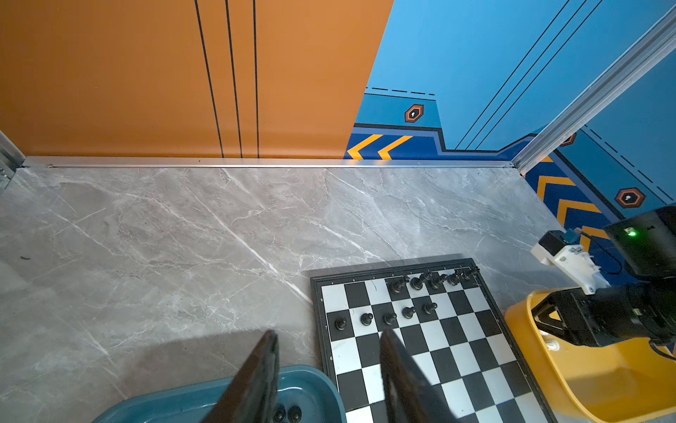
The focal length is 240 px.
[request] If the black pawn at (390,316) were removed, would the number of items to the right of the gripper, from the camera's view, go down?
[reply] yes
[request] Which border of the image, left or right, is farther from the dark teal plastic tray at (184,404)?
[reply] right
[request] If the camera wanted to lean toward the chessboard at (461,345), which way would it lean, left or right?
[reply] right
